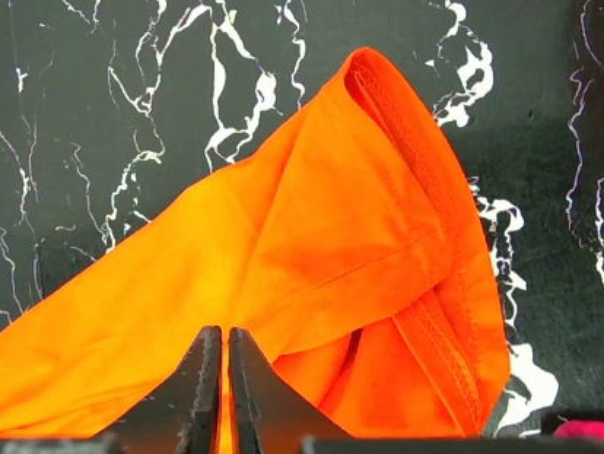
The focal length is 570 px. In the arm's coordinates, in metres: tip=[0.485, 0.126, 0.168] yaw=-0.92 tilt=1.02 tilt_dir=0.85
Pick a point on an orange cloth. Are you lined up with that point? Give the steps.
Orange cloth: at (334, 245)
Where the gripper would land if it went straight down: (305, 338)
Offset right in the picture ~ 0.014 m
Offset up in the picture ~ 0.043 m
Picture right, in the arm's axes = (cos(yaw), sin(yaw)) = (cos(-0.92), sin(-0.92)) = (0.606, -0.796)
Picture up, in the arm's axes = (-sin(yaw), cos(yaw)) = (0.796, 0.606)
Move = offset right * picture right + offset up * picture up = 0.014 * (0.606, -0.796) + 0.043 * (0.796, 0.606) = (0.043, 0.015) m
Goal = tip + move = (0.485, 0.126) + (0.043, 0.015) = (0.528, 0.141) m
Length of the move = sqrt(0.043**2 + 0.015**2) = 0.046 m
Lined up (within 0.02 m)? 0.046 >= 0.02, so no
